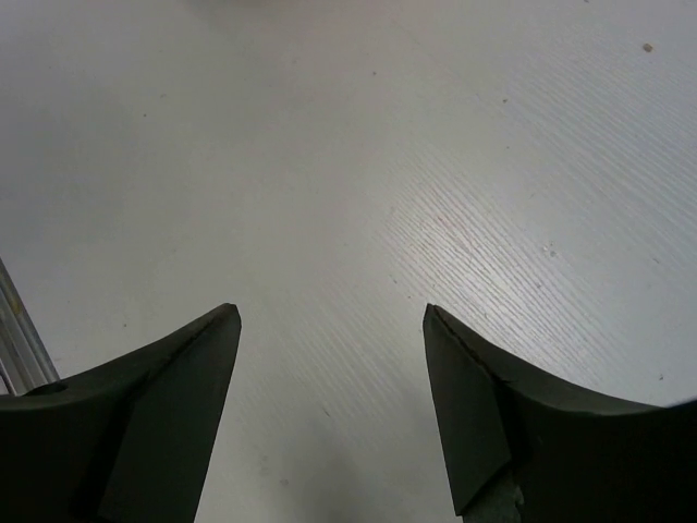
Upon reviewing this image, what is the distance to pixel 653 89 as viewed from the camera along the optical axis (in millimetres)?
277

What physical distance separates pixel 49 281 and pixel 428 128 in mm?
331

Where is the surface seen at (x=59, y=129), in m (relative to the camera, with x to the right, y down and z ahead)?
(-0.268, -0.129, 0.391)

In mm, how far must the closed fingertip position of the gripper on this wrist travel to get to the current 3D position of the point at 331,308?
144

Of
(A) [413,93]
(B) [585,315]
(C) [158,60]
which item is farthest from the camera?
(C) [158,60]

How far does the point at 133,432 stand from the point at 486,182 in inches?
10.39

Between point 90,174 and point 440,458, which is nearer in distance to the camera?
point 440,458

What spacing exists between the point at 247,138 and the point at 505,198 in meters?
0.202

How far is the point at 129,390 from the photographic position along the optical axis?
0.253ft

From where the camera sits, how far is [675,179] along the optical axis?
26.1 centimetres

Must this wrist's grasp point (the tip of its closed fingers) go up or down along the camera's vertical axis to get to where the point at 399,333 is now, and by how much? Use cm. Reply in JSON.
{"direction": "down", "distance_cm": 2.6}

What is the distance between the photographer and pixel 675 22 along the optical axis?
28.4cm

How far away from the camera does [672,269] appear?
0.250 meters

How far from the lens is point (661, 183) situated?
263mm

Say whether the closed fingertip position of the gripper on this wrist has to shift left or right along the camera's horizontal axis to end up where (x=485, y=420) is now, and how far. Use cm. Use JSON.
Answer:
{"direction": "right", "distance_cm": 3.5}

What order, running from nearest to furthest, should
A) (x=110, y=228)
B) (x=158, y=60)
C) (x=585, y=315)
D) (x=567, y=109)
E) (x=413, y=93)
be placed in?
(x=585, y=315) → (x=567, y=109) → (x=413, y=93) → (x=110, y=228) → (x=158, y=60)

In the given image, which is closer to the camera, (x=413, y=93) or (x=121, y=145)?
(x=413, y=93)

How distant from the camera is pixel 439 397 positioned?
13.0cm

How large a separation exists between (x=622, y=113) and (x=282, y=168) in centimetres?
23.8

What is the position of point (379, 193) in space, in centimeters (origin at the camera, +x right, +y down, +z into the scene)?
(2.2, -5.3, 30.4)

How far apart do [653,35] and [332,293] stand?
27.9 centimetres

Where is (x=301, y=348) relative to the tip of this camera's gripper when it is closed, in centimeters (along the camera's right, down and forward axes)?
(-2.6, 3.8, 14.2)

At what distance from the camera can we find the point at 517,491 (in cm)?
7.2

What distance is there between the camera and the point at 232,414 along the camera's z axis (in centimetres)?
29.1

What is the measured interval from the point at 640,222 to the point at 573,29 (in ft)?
0.485

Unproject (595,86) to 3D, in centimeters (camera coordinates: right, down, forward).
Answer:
(16.7, -12.3, 28.6)

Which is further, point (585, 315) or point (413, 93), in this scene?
point (413, 93)
